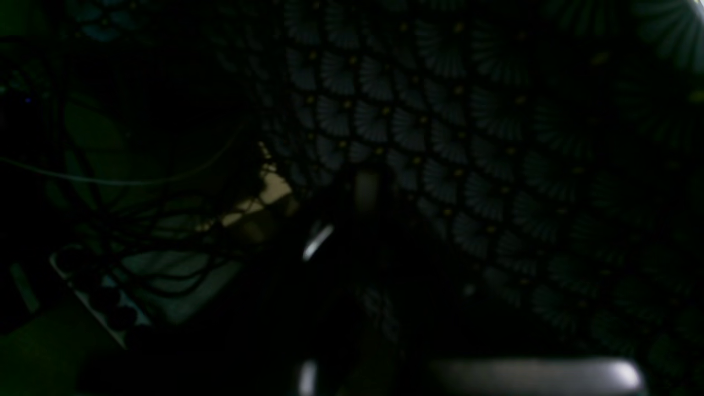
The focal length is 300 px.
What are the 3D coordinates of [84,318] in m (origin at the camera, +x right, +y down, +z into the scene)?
(-0.482, 0.208, 0.519)

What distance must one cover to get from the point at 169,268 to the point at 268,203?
26.8 centimetres

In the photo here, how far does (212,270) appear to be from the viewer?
0.655 meters

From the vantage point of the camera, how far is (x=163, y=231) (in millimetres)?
634

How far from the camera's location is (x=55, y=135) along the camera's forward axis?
22.67 inches

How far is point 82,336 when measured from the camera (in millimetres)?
509

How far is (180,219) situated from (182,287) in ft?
0.488

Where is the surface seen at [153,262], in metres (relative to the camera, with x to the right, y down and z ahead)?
(-0.414, 0.125, 0.603)

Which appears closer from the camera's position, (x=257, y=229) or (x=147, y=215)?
(x=147, y=215)

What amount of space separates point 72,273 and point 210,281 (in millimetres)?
231

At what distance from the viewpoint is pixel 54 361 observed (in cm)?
48.0

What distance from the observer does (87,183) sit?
59.4 centimetres

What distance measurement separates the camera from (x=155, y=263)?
0.605 metres

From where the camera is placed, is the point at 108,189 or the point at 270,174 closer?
the point at 108,189

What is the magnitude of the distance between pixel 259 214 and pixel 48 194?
394 mm

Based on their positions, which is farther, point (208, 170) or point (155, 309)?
point (208, 170)

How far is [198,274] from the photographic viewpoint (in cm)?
63.8

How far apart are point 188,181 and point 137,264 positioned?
209 mm

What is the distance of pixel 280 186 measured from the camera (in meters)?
0.826

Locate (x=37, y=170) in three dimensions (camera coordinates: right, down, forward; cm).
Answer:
(-58.5, -5.6, 53.4)

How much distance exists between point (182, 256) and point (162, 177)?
0.622 feet
